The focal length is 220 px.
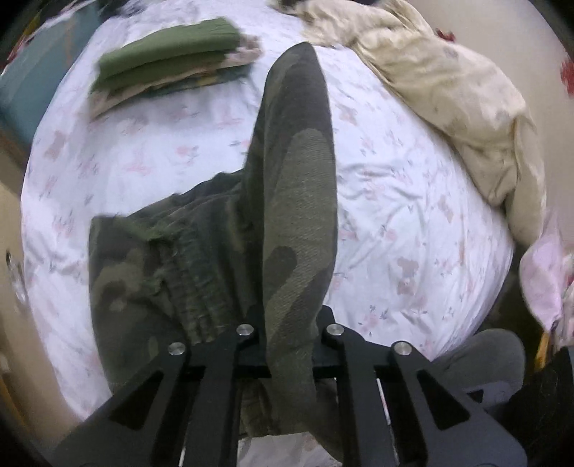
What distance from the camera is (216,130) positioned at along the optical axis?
32.6 centimetres

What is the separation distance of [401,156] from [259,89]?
326 millimetres

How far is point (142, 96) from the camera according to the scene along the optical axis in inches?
11.52

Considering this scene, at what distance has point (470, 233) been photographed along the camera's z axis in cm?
40.0

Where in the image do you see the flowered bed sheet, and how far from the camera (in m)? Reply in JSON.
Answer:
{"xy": [413, 223], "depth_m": 0.356}

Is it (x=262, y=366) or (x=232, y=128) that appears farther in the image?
(x=232, y=128)

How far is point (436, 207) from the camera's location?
390 millimetres

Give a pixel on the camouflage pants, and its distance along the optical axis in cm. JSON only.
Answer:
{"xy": [287, 201], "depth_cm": 6.9}

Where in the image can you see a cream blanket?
[466, 97]

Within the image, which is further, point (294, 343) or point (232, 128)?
point (232, 128)

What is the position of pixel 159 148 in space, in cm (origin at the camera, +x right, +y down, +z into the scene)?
(-20.2, -12.9, 28.7)

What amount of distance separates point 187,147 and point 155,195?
9.3 cm

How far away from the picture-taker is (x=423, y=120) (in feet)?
1.680

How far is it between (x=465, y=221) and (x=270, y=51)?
25.19 inches

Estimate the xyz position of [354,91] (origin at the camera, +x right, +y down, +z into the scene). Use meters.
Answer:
(0.165, -0.344, 0.452)

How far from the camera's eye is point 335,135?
37.7cm

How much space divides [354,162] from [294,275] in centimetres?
34.8

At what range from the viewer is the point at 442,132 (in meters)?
0.511

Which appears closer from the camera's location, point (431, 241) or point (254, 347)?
point (254, 347)

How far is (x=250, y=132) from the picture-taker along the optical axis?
34.1 centimetres
